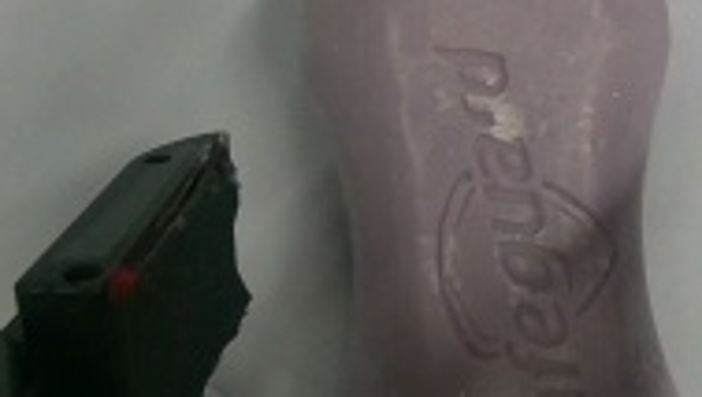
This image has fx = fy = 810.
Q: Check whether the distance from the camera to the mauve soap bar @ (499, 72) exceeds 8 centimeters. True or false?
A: true
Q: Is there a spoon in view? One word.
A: No
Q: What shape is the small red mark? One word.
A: Round
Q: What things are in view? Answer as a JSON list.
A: ["mauve bar with stamped lettering", "dark gripper finger", "pale grey surface"]
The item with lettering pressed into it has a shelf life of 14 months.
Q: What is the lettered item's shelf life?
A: Its shelf life is 14 months.
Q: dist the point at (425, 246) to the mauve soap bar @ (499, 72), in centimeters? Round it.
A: about 2 centimeters
